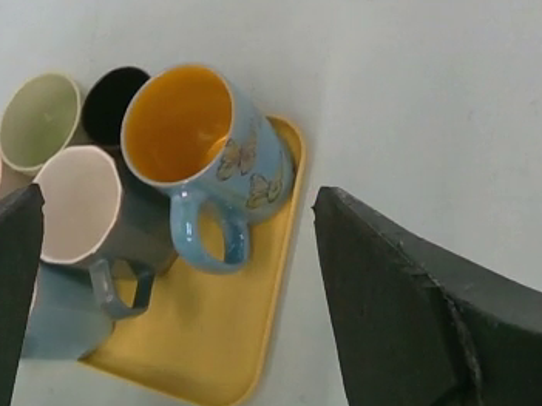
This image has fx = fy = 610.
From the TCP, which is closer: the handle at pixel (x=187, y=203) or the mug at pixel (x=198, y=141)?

handle

